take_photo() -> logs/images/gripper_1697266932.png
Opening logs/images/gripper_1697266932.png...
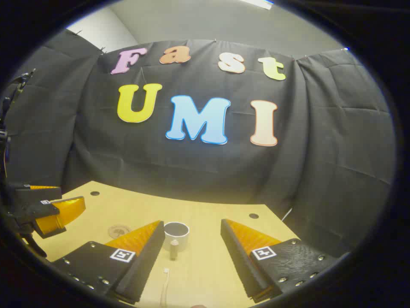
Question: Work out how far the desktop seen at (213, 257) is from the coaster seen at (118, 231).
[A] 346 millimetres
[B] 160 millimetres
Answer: A

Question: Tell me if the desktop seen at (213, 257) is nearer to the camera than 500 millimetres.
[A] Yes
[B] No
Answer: A

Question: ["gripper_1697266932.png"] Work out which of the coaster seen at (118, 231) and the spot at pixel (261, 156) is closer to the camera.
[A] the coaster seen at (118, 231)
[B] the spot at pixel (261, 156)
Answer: A

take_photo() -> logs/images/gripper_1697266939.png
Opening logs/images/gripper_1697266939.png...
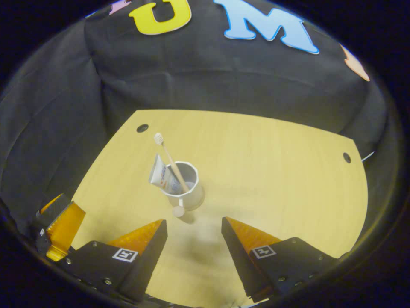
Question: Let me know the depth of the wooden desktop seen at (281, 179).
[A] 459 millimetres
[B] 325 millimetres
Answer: B

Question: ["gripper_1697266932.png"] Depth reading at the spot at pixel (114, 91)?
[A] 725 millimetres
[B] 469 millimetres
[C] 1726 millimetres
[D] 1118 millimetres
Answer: A

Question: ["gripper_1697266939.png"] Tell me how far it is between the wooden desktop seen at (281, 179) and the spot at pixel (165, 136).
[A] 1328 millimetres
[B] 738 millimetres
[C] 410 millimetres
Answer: C

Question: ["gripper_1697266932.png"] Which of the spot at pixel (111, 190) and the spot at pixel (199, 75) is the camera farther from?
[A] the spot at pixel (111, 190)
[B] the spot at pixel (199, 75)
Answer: B

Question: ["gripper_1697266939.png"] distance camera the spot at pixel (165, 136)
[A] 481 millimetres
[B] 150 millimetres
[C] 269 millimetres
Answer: A

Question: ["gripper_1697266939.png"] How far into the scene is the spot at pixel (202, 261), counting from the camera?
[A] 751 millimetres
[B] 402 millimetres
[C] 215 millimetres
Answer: C

